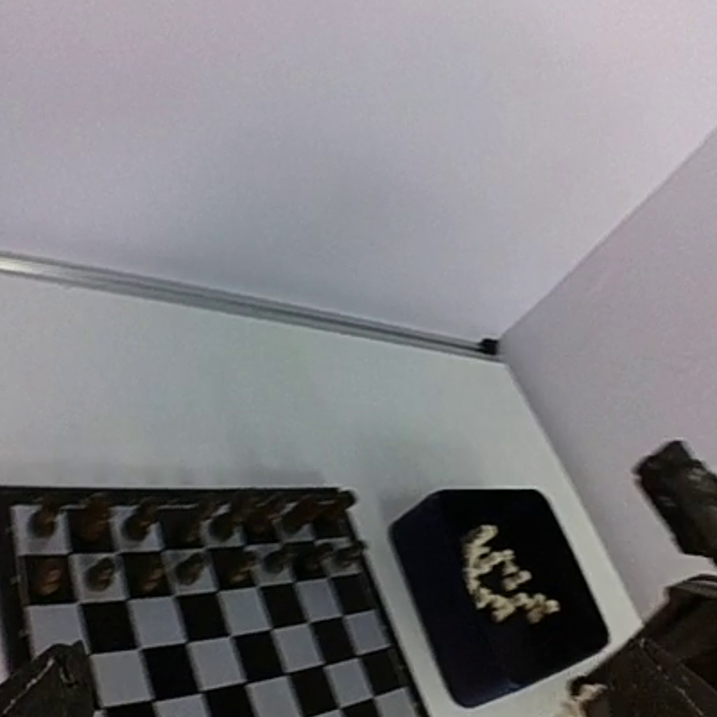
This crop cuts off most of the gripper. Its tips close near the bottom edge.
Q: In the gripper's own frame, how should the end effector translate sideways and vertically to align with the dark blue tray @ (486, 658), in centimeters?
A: Right: 10.2 centimeters / down: 29.2 centimeters.
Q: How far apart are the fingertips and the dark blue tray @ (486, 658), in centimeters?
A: 38.6 centimeters.
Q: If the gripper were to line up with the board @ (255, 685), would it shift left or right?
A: Left.
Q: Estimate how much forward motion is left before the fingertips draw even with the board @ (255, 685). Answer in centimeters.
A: 16.7 centimeters.
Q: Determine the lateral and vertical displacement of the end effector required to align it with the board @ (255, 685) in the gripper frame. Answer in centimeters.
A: Left: 6.1 centimeters / down: 23.7 centimeters.
